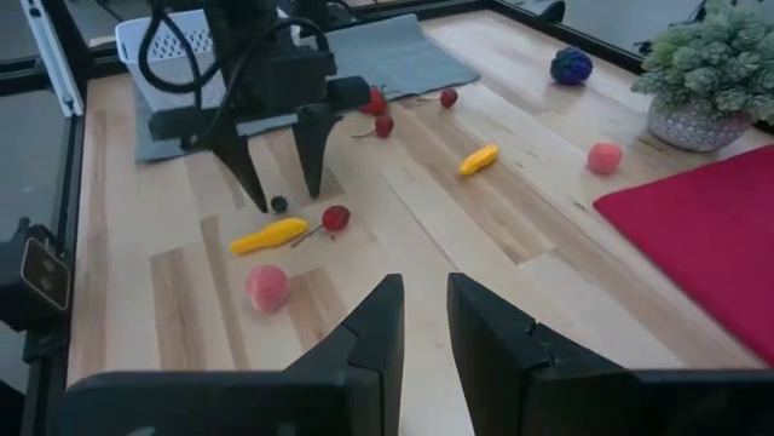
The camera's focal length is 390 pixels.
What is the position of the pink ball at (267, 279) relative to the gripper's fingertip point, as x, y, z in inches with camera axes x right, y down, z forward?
[-3.7, 0.9, 6.5]
